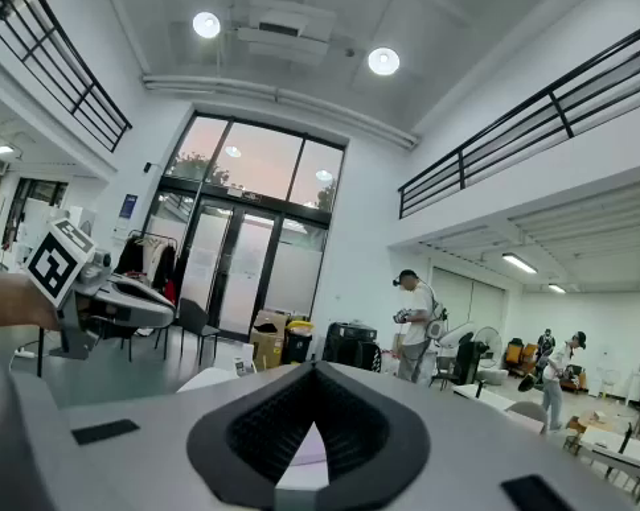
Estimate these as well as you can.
**Is the point at (402, 330) nearer the camera than the point at (364, 326) is?**
no

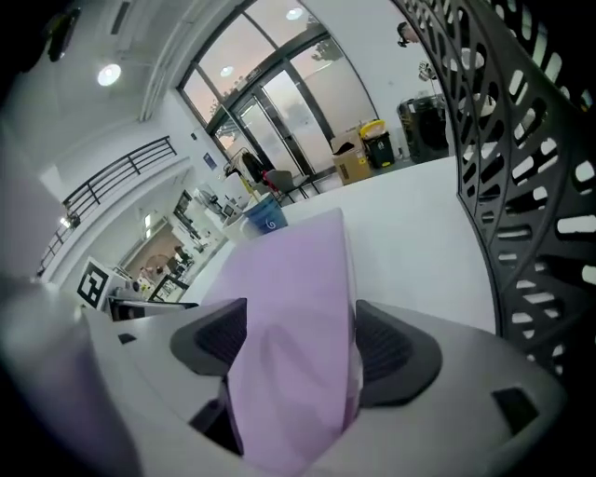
**Is the point at (372, 281) nearer the camera than the point at (181, 162) is?**
yes

